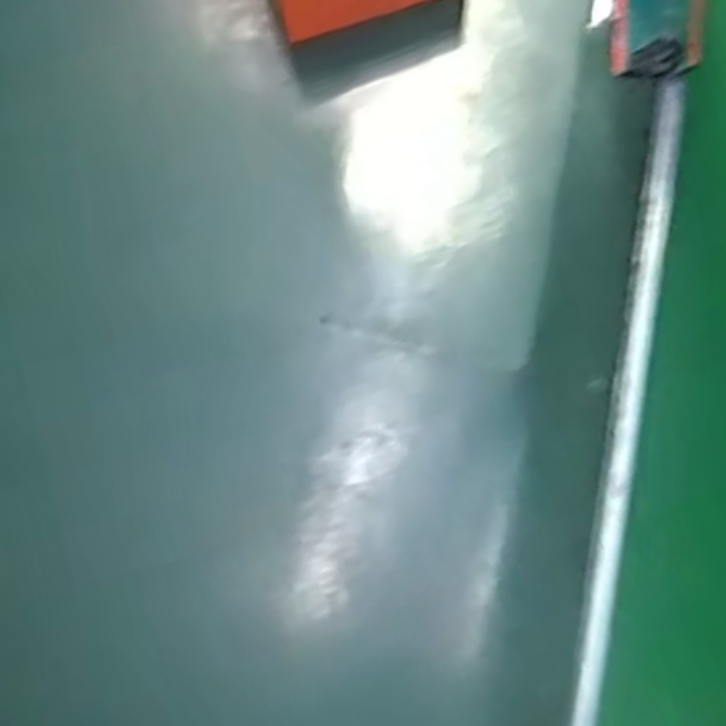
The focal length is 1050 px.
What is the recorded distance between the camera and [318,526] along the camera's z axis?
18.50 inches

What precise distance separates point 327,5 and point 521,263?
0.157 metres

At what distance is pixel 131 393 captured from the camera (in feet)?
1.625

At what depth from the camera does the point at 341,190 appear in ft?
1.639

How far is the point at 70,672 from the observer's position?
0.461 m

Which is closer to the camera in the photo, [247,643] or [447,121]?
[247,643]

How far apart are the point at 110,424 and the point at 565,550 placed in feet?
0.705

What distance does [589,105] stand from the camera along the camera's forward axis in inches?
20.52

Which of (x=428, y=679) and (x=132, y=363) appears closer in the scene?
(x=428, y=679)

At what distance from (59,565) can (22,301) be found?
127mm

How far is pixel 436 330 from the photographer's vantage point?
480 mm

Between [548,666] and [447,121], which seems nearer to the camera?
[548,666]

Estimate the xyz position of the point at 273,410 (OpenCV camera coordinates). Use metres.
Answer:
(-0.041, 0.021, 0.482)

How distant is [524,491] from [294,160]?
0.191m

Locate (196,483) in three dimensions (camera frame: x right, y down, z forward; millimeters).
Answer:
(-77, 55, 484)

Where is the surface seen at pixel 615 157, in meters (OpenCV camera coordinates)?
(0.123, -0.100, 0.511)

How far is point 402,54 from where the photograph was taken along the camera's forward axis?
0.524 meters

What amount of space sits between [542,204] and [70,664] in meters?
0.300

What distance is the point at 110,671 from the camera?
0.463m

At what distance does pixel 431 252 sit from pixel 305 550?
14.9cm

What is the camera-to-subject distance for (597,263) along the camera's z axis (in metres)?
0.490
